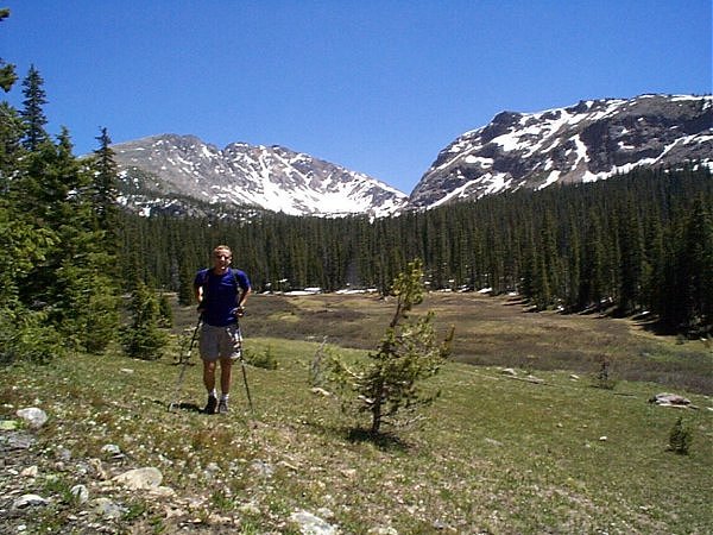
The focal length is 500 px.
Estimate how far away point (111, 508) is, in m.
5.90
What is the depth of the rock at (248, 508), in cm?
696.5
